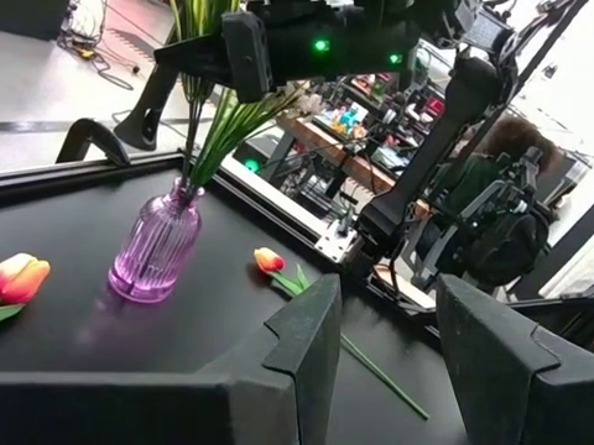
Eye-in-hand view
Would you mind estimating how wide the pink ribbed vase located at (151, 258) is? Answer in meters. Around 0.059 m
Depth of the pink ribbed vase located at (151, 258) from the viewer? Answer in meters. Around 0.386 m
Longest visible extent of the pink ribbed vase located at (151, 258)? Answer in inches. Around 5.0 in
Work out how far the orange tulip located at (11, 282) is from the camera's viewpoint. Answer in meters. Around 0.307 m
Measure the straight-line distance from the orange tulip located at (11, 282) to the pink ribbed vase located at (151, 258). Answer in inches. Around 4.2 in
